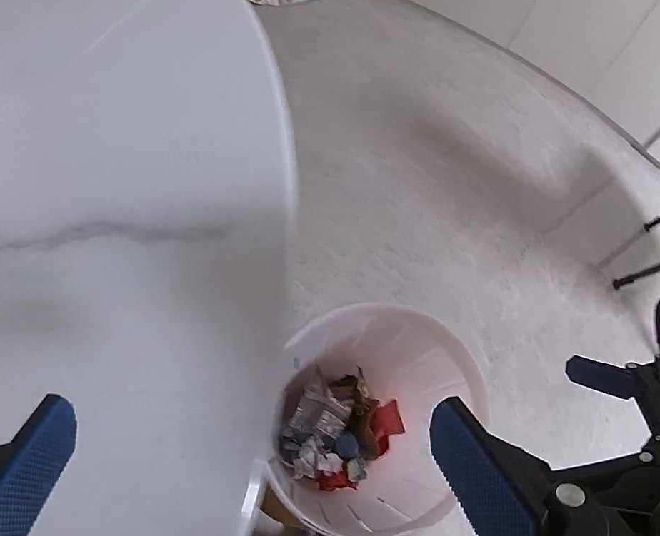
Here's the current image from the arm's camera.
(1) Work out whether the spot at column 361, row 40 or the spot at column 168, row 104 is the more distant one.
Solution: I think the spot at column 361, row 40.
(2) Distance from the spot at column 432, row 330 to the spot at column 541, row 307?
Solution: About 83 cm apart.
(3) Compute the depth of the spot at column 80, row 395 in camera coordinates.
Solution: 17 cm.
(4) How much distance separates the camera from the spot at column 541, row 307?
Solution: Roughly 114 cm.
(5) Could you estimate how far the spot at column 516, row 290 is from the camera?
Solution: Roughly 114 cm from the viewpoint.
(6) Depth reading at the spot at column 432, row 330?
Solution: I'd say 47 cm.
